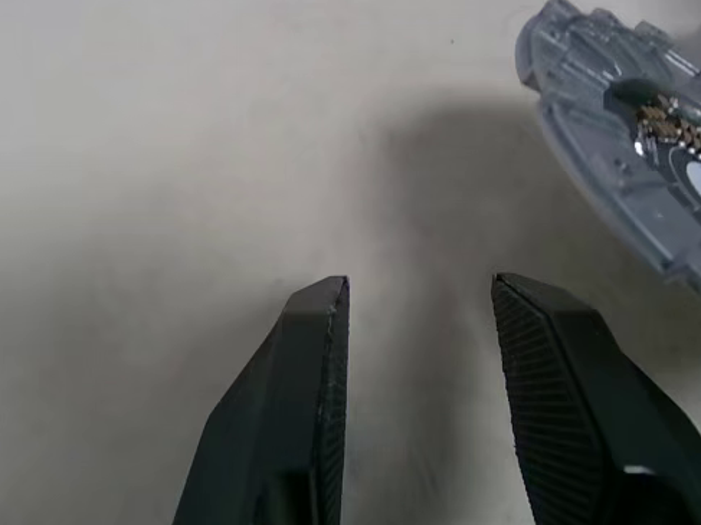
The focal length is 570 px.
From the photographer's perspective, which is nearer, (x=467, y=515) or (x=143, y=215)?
(x=467, y=515)

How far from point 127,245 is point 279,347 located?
0.200 ft

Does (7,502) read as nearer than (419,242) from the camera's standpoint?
Yes

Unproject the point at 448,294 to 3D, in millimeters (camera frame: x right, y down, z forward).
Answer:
(21, 7, 120)

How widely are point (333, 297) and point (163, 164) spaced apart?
6.2cm

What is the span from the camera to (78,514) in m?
0.093

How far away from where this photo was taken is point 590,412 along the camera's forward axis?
64mm

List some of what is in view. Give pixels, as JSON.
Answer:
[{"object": "lid", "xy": [675, 170]}]

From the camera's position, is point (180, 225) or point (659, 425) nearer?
point (659, 425)

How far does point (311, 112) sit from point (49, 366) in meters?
0.083

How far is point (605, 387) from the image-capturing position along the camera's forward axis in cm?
6.7

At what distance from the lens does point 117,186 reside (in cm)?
12.8

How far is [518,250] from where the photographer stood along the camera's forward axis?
124 mm

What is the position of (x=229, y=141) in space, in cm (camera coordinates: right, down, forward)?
(-3.0, -3.0, 13.9)

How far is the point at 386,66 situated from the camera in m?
0.153

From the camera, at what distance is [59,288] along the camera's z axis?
0.114 m

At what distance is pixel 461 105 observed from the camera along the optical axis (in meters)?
0.147
